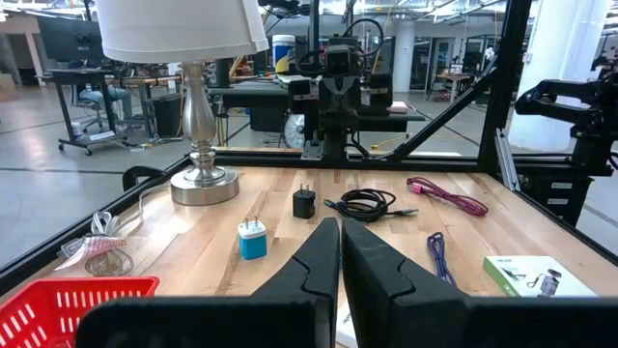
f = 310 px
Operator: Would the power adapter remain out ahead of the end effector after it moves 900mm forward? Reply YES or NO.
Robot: NO
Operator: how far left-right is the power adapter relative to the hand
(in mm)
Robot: From here, 26mm to the left.
